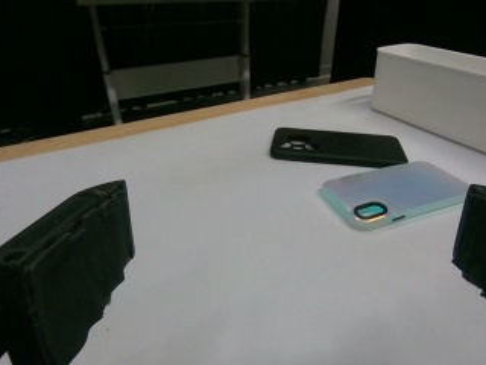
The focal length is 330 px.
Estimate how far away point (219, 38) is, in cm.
190.9
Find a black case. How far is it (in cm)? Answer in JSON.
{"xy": [299, 145], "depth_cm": 41.3}
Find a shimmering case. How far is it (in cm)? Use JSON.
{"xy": [380, 196], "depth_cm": 32.7}
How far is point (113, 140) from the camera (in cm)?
43.7
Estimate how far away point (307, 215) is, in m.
0.311
